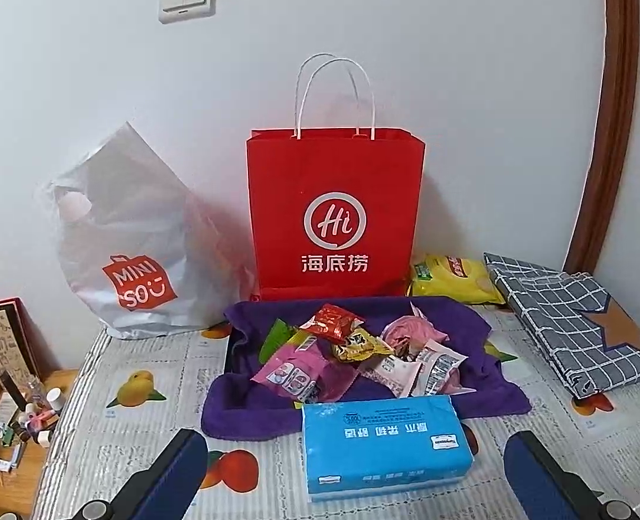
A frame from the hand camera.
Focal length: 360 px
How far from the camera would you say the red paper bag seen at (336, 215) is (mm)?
489mm
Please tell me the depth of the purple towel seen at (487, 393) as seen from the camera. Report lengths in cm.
36.1cm
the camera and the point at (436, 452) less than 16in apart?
yes
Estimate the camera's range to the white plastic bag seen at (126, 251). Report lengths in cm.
42.1cm
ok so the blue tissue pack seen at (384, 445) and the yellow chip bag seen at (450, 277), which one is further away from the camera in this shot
the yellow chip bag
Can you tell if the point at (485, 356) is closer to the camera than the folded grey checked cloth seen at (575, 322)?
yes
